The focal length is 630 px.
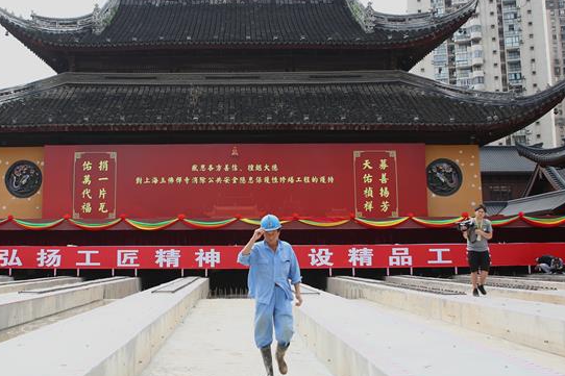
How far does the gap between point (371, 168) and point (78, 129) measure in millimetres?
9570

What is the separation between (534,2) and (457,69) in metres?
10.7

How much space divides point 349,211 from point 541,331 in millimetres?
13884

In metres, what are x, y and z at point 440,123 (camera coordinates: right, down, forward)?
(4.96, -2.06, 20.38)

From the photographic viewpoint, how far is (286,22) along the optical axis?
23764 mm

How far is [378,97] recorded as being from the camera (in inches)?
860

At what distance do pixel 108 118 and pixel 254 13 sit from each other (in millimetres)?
7922

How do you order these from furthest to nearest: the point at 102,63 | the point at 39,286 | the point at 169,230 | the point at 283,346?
the point at 102,63, the point at 169,230, the point at 39,286, the point at 283,346

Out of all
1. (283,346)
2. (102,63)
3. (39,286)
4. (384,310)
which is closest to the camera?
(283,346)

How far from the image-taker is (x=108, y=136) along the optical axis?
20.5 meters

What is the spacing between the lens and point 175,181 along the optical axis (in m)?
20.7

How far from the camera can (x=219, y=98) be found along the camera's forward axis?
70.6ft

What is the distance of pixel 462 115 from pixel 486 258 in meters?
10.9

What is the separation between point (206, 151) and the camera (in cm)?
2094

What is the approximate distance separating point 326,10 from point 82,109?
10.3m

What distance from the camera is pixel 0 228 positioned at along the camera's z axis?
699 inches

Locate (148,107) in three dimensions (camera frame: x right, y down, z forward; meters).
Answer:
(-4.46, -2.68, 20.69)

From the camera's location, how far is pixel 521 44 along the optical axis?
7110 centimetres

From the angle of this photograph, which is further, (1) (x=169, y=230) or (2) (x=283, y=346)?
(1) (x=169, y=230)

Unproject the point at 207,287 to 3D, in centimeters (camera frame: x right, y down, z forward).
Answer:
(-203, 270, 1713)

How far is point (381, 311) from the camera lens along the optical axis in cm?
927

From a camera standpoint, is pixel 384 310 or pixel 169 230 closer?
pixel 384 310
